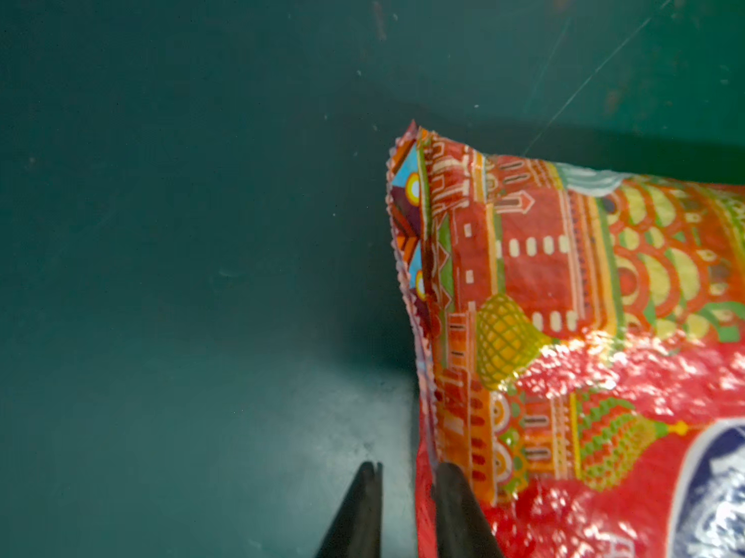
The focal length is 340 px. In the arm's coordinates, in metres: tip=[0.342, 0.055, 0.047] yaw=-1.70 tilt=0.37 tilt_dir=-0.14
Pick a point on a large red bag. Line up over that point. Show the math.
Large red bag: pixel (655, 328)
Spot straight below the gripper: (411, 422)
Offset right in the picture ≈ 0.061 m
Offset up in the picture ≈ 0.043 m
Picture right, in the arm's axes = (cos(yaw), sin(yaw)) = (cos(-1.70), sin(-1.70)) = (-0.129, -0.992)
Picture up, in the arm's axes = (-sin(yaw), cos(yaw)) = (0.992, -0.129)
Move = offset right · picture right + offset up · picture up = 0.061 · (-0.129, -0.992) + 0.043 · (0.992, -0.129) = (0.035, -0.066) m
Target = tip + move = (0.342, 0.055) + (0.035, -0.066) = (0.377, -0.011) m
Length of the move = √(0.035² + (-0.066)²) = 0.075 m
Lined up before the move (within 0.02 m)? 0.075 ≥ 0.02, so no
